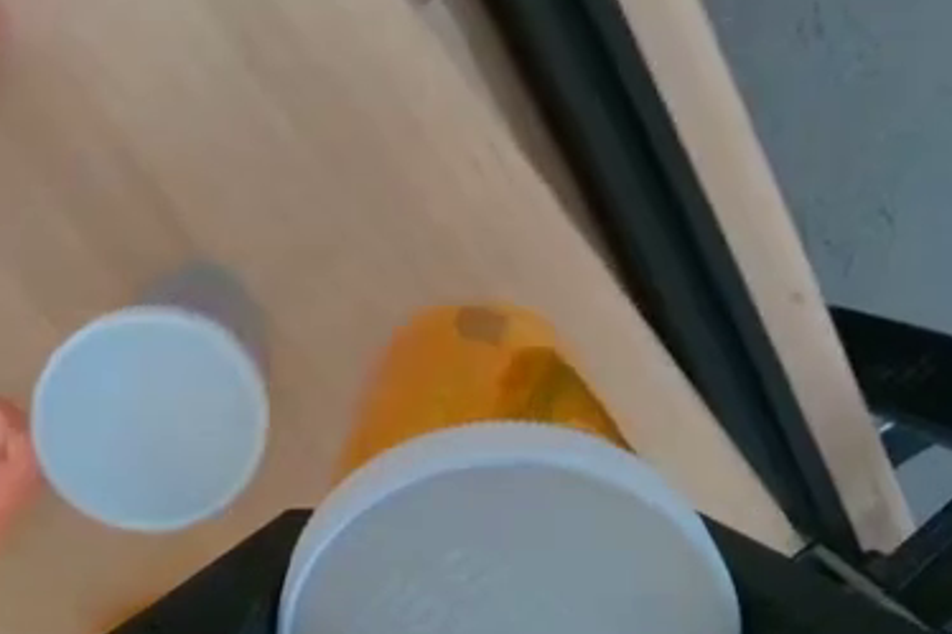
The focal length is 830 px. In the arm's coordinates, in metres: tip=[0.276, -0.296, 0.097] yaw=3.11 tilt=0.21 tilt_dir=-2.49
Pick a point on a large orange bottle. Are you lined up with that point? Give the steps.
Large orange bottle: pixel (474, 490)
Going straight down, the gripper lands at: (479, 541)
Offset right in the picture ≈ -0.009 m
Offset up in the picture ≈ 0.018 m
Picture right, in the arm's axes = (cos(yaw), sin(yaw)) = (cos(3.11), sin(3.11)) = (-1.000, 0.032)
Picture up, in the arm's axes = (-sin(yaw), cos(yaw)) = (-0.032, -1.000)
Move = offset right · picture right + offset up · picture up = -0.009 · (-1.000, 0.032) + 0.018 · (-0.032, -1.000) = (0.008, -0.018) m
Goal = tip + move = (0.276, -0.296) + (0.008, -0.018) = (0.284, -0.314) m
Distance to move = √(0.008² + (-0.018)²) = 0.01970 m
Lined up (within 0.02 m)? 0.01970 < 0.02, so yes
